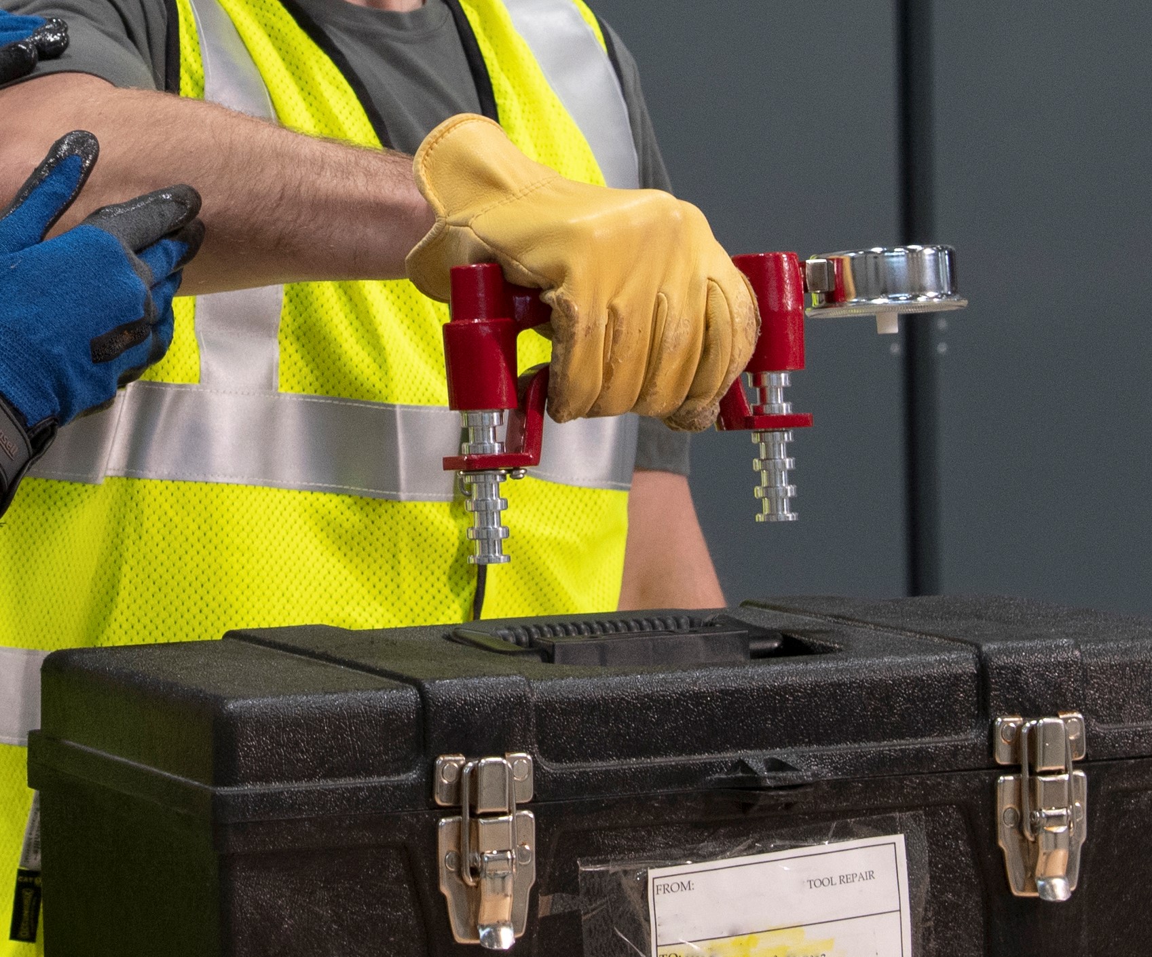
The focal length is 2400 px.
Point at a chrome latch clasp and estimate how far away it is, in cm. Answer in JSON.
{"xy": [1041, 804], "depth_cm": 111.0}
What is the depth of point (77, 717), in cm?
113.7
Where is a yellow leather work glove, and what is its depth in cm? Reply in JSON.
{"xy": [590, 277], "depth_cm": 108.7}
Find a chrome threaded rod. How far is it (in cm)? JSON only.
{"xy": [485, 489], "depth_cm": 107.7}
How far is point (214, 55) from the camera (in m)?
1.35
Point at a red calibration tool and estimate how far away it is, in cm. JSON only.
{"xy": [766, 374], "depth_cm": 116.4}
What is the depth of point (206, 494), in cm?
132.1
